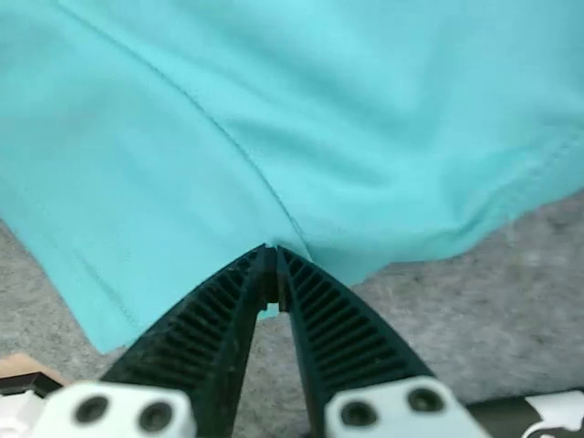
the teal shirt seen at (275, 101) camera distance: 5 inches
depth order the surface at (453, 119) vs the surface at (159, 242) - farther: The surface at (159, 242)
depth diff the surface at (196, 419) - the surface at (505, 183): -2 inches
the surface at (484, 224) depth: 5 inches
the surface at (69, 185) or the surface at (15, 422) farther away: The surface at (15, 422)
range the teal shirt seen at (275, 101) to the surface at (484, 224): 3 inches
